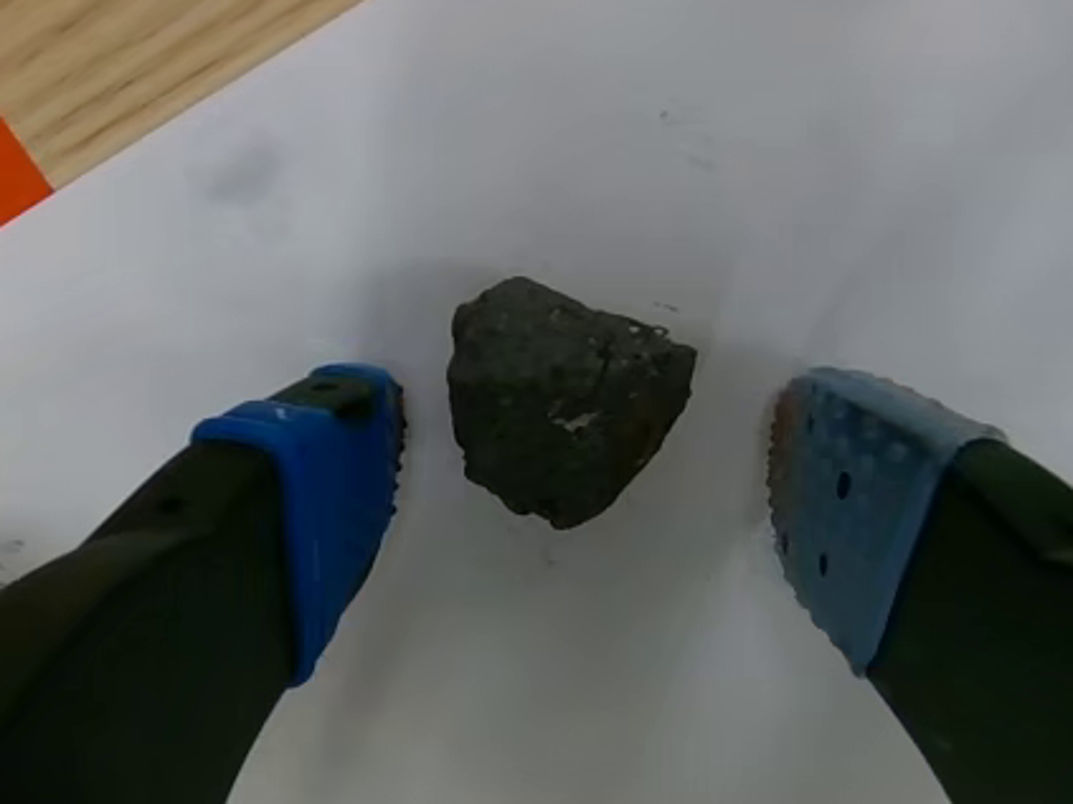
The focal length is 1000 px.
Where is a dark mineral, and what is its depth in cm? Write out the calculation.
Location: (569, 399)
Endpoints: (448, 369), (660, 446)
Size in the image = √((660 - 448)² + (446 - 369)²) = 226 px
True size ≈ 2.4 cm
Distance = focal length × true size / size in the image = 1000 × 2.4 / 226 = 10.6 cm
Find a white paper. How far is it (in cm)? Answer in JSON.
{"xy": [873, 74], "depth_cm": 10.0}
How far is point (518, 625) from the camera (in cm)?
13.0
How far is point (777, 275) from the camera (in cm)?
10.9
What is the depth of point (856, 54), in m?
0.099
